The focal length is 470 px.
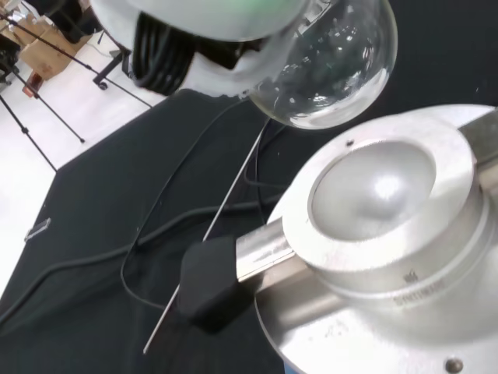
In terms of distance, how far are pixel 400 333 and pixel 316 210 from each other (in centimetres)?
5.7

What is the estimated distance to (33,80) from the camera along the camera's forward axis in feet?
14.221

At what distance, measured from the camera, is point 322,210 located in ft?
0.657

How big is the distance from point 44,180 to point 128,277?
2.755 meters

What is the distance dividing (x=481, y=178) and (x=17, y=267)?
60.2 cm

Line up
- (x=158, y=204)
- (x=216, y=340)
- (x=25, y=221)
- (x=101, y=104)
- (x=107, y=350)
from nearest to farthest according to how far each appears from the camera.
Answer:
1. (x=216, y=340)
2. (x=107, y=350)
3. (x=158, y=204)
4. (x=25, y=221)
5. (x=101, y=104)

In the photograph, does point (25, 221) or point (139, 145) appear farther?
point (25, 221)

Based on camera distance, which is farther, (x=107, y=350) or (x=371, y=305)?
(x=107, y=350)

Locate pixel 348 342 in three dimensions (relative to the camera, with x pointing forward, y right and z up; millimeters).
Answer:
(179, 36, -58)

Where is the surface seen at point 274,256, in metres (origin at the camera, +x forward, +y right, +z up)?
(0.199, 0.010, -0.029)

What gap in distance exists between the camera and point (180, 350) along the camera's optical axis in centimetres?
35.9

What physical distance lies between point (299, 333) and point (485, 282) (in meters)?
0.073

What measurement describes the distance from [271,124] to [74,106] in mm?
3401

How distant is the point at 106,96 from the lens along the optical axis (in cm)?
331.5

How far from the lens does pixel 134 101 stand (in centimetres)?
296.1

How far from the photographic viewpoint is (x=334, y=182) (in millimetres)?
206

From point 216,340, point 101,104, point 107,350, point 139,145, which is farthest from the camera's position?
point 101,104

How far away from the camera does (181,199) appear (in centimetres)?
50.2

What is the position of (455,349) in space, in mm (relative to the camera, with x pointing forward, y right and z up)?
(157, 67, -53)

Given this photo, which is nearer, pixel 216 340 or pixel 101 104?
pixel 216 340

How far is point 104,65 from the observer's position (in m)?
3.653

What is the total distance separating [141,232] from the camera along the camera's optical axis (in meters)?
0.502

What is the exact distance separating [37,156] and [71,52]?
128.7 centimetres
